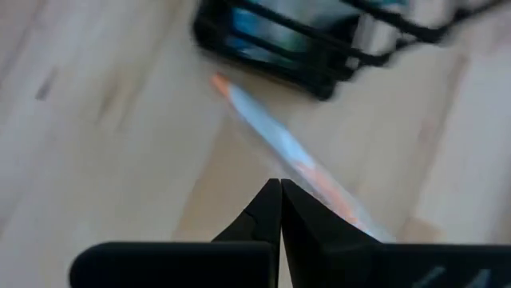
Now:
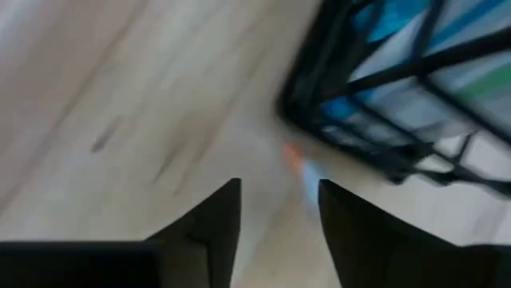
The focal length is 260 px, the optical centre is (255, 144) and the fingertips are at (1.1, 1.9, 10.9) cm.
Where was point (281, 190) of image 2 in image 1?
[215, 124]
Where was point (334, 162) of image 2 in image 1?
[267, 88]
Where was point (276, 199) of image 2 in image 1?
[210, 134]
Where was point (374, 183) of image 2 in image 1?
[308, 105]
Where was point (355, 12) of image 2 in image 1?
out of view
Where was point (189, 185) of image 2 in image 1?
[129, 124]
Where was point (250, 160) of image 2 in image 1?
[183, 96]
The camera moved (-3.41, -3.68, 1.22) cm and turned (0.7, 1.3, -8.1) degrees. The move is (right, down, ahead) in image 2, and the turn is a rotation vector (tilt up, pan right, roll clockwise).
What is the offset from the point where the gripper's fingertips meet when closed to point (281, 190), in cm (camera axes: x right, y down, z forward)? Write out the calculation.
In image 1: (215, 124)
Lens distortion: small
With the camera's turn undone = (215, 124) rotated by (-0.7, -1.3, 8.1) degrees = (212, 121)
Shift in x = 212 - 281 = -69 px
Pixels from centre = 212 - 255 = -43 px
Depth = (focal length * move right - pixels from centre * move ahead) / shift = (260 * (-3.41) - (-43) * 1.22) / (-69) = (-886.6 - (-52.46)) / (-69) = -834.14 / (-69) = 12.1 cm
Right of the camera = (x - centre x) * depth / focal length = (281 - 255) * 12.1 / 260 = 1.2 cm
Down from the camera = (y - centre y) * depth / focal length = (190 - 144) * 12.1 / 260 = 2.1 cm
From the fingertips = (right, down, depth) - fingertips = (1.2, 2.1, 12.1) - (1.1, 1.9, 10.9) = (0.1, 0.2, 1.2) cm
If I closed now, would that point be between the fingertips? maybe
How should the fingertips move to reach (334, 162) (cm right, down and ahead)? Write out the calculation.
In image 1: (267, 88)
Lens distortion: small
With the camera's turn undone = (267, 88) rotated by (-0.7, -1.3, 8.1) degrees = (269, 93)
Shift in y = 93 - 162 = -69 px
Pixels from centre = 93 - 144 = -51 px
Depth = (focal length * move down - pixels from centre * move ahead) / shift = (260 * (-3.68) - (-51) * 1.22) / (-69) = (-956.8 - (-62.22)) / (-69) = -894.58 / (-69) = 13.0 cm
Right of the camera = (x - centre x) * depth / focal length = (334 - 255) * 13.0 / 260 = 4.0 cm
Down from the camera = (y - centre y) * depth / focal length = (162 - 144) * 13.0 / 260 = 0.9 cm
From the fingertips = (right, down, depth) - fingertips = (4.0, 0.9, 13.0) - (1.1, 1.9, 10.9) = (2.9, -1.0, 2.1) cm
If I closed now, would that point be between the fingertips? no
